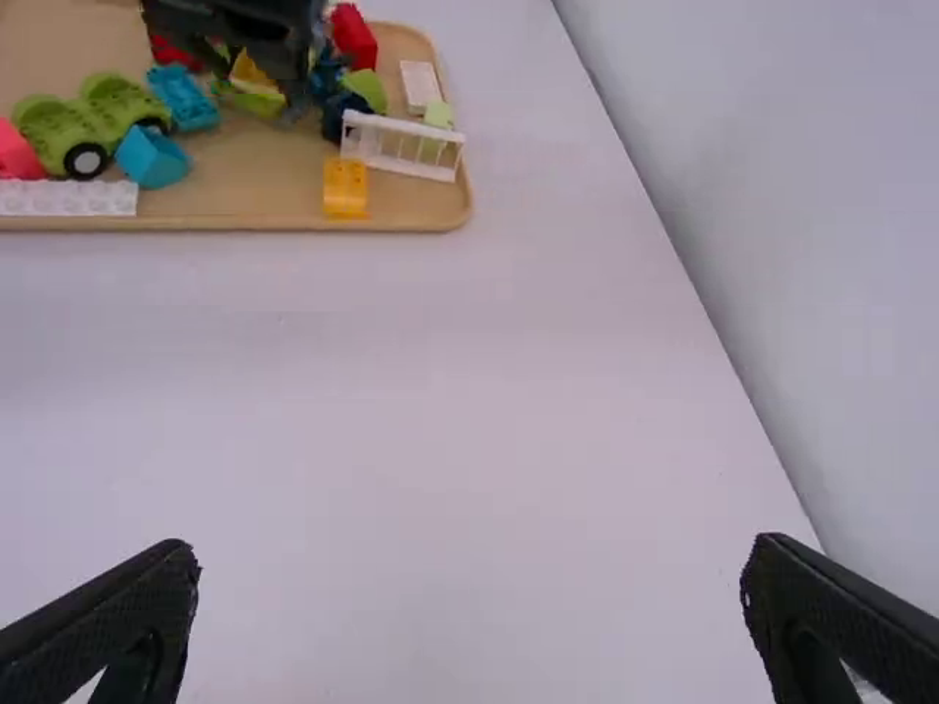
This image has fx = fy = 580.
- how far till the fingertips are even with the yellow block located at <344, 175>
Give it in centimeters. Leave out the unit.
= 38.6
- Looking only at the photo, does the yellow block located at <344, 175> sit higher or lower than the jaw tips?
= Higher.
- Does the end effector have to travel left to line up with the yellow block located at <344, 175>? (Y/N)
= Y.
